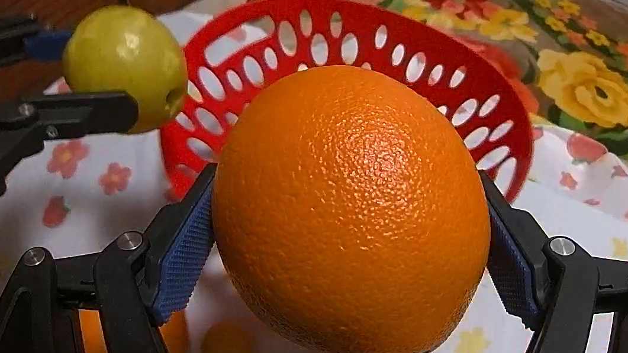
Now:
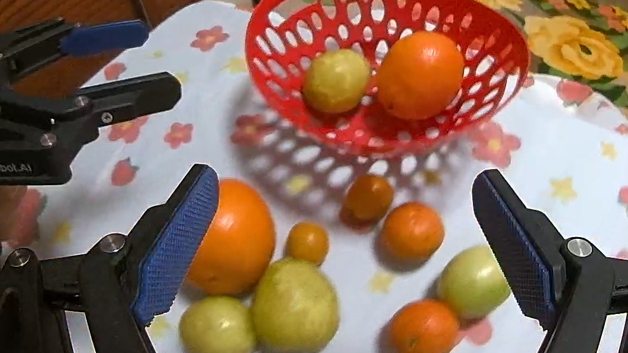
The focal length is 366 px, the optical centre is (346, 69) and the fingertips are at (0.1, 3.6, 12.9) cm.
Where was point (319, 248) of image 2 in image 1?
out of view
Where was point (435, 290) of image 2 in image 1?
out of view
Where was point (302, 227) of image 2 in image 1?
[220, 329]
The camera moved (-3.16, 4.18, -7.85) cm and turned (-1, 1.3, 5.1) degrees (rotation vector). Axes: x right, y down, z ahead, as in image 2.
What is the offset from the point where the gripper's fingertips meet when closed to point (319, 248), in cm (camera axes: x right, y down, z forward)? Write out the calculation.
Match in image 1: out of view, so can't triangulate
Depth by eye ≈ 24.0 cm
Right of the camera ≈ -1.9 cm
Down from the camera ≈ 12.8 cm
From the fingertips = (right, down, depth) - fingertips = (-1.9, 12.8, 24.0) - (0.1, 3.6, 12.9) = (-2.0, 9.2, 11.1) cm
Between the fingers? no
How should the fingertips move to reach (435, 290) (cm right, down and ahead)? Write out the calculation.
Match in image 1: out of view, so can't triangulate
Depth by eye ≈ 22.9 cm
Right of the camera ≈ 6.6 cm
Down from the camera ≈ 16.4 cm
From the fingertips = (right, down, depth) - fingertips = (6.6, 16.4, 22.9) - (0.1, 3.6, 12.9) = (6.5, 12.8, 10.0) cm
Between the fingers? no
